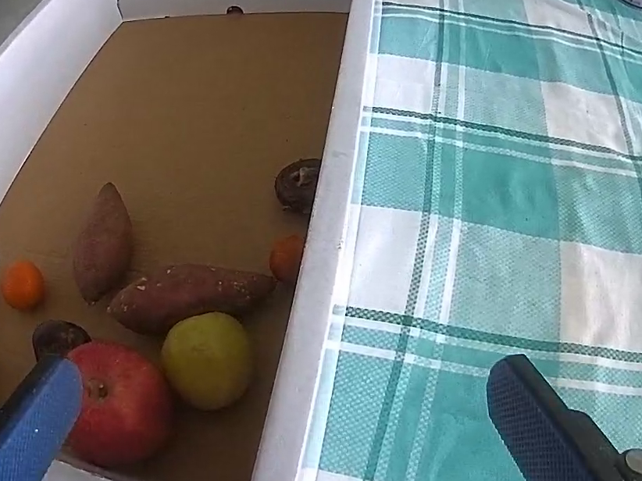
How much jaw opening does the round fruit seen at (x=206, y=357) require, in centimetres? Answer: around 4.7 cm
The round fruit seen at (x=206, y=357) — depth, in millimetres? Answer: around 237 mm
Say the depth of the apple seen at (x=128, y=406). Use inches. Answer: around 8.4 in
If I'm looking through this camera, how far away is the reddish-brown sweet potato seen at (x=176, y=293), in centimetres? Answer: around 26.3 cm
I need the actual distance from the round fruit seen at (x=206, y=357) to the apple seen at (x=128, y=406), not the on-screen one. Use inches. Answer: around 1.9 in
